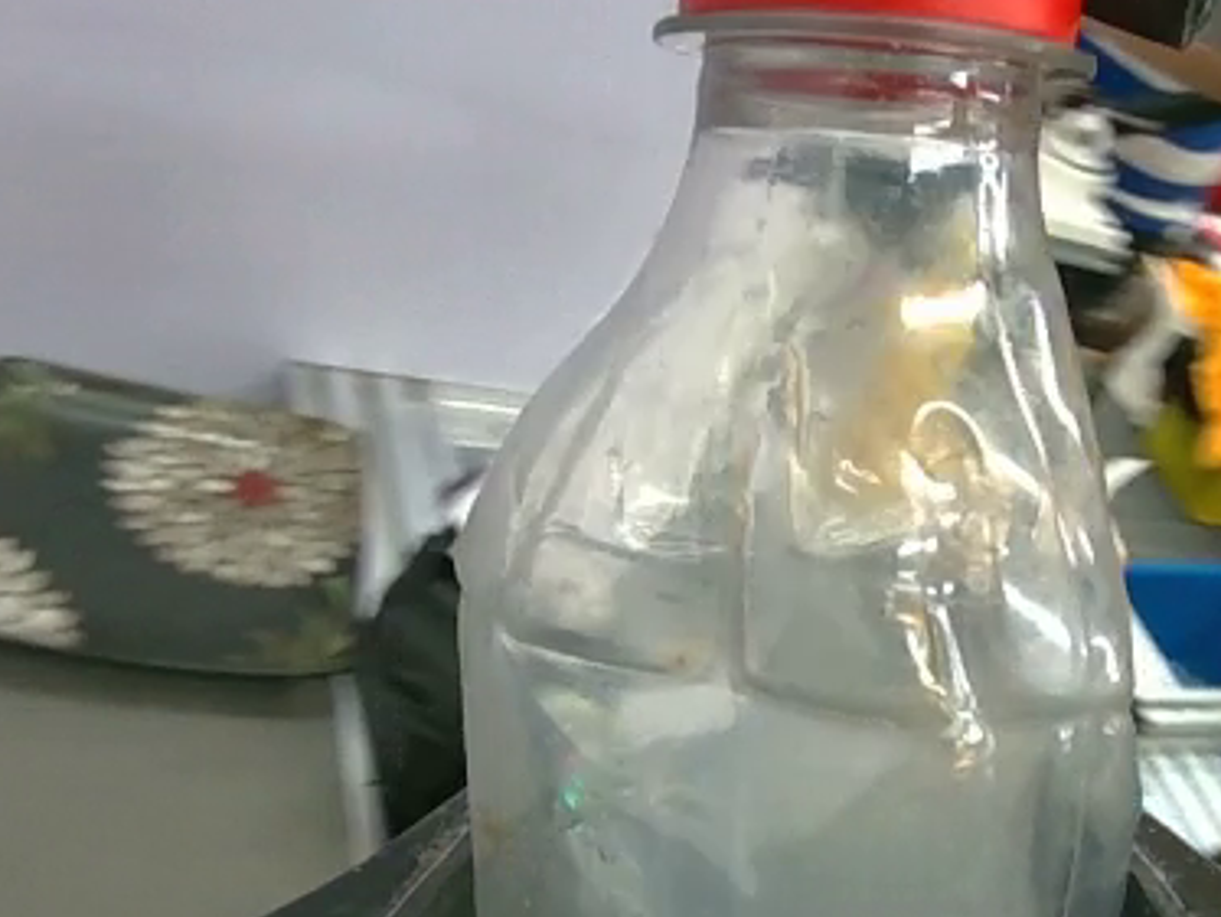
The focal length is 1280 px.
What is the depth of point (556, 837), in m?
0.09
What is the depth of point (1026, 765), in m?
0.09
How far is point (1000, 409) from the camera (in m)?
0.09
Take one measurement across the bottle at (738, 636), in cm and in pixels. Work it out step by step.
Actual size ≈ 5.0 cm
Edges: (465, 648), (1127, 621)
Apparent size = √((1127 − 465)² + (648 − 621)²) = 663 px
